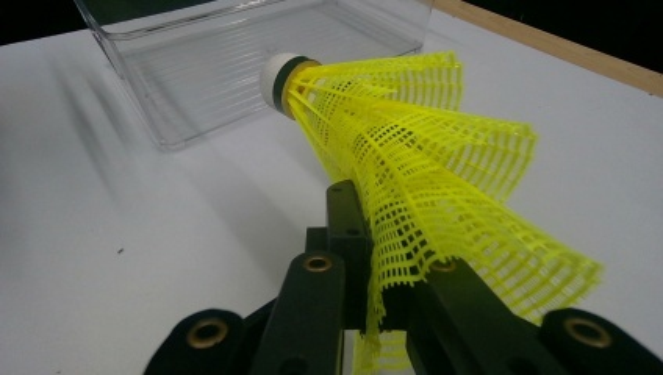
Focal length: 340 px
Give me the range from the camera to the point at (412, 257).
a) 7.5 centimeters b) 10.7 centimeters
a)

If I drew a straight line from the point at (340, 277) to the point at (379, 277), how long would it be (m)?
0.013 meters

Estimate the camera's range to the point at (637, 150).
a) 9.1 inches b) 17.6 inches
a)

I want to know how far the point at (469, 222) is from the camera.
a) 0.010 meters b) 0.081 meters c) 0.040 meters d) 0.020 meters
b)

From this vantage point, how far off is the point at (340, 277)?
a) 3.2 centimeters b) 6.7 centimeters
b)

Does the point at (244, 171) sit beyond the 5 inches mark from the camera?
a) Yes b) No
a)

